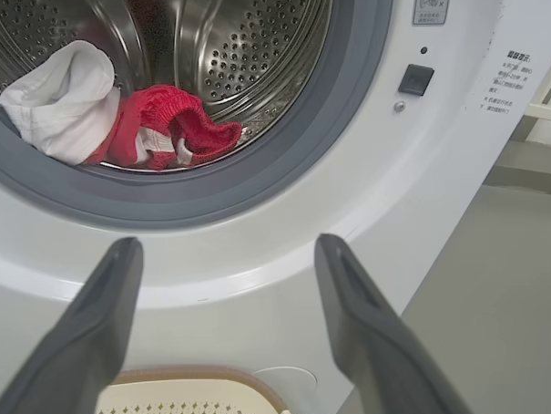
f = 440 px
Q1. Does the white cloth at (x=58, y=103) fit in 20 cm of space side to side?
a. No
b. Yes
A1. b

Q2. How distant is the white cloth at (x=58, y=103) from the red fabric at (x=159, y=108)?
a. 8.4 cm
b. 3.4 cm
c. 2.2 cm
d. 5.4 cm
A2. a

